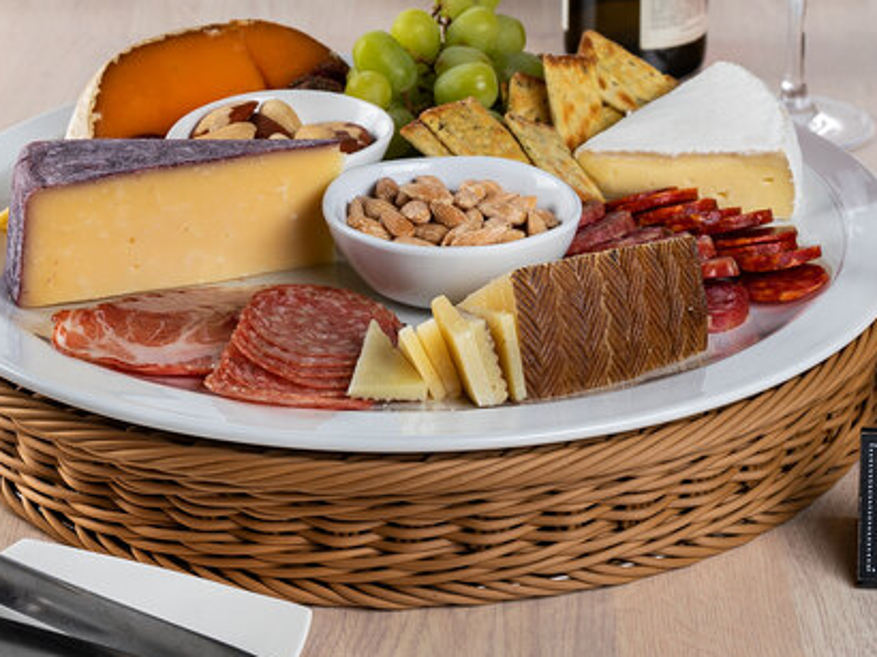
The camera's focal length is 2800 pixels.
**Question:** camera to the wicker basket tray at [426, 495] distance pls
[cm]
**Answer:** 104.1 cm.

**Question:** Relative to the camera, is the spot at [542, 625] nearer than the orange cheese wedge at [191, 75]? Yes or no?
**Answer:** Yes.

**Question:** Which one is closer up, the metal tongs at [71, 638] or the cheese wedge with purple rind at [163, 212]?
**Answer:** The metal tongs.

